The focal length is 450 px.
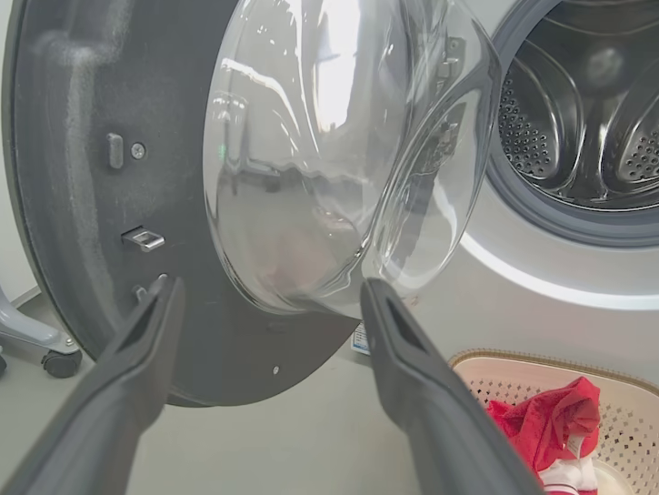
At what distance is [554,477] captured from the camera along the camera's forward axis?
54.7 cm

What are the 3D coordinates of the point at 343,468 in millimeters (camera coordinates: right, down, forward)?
(16, 299, 635)

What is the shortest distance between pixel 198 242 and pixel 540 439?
460 mm

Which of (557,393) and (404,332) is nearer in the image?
(404,332)

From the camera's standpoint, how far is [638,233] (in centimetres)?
55.8

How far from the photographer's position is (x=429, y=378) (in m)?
0.081

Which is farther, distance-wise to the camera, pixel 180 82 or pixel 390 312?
pixel 180 82

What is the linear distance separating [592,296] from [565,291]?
0.030 m

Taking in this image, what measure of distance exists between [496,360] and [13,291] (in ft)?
2.868

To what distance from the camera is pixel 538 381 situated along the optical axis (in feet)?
2.106

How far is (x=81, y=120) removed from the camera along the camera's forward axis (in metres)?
0.187

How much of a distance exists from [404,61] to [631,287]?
463 mm

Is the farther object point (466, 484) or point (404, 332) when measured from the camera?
point (404, 332)

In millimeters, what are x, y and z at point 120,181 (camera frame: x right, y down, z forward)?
(-102, -31, 208)

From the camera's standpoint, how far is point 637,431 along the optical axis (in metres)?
0.616

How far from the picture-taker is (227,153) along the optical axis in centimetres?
25.4

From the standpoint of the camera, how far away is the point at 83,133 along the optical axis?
0.189 meters

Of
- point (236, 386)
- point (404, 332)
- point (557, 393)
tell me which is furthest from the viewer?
point (557, 393)

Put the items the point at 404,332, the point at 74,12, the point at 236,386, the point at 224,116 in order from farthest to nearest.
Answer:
the point at 236,386 > the point at 224,116 > the point at 74,12 > the point at 404,332

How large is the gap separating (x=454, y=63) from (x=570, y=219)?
335 millimetres

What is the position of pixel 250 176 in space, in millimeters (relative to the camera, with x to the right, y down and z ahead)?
(-48, -42, 266)

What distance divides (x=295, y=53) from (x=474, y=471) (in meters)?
0.240

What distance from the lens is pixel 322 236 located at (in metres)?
0.299
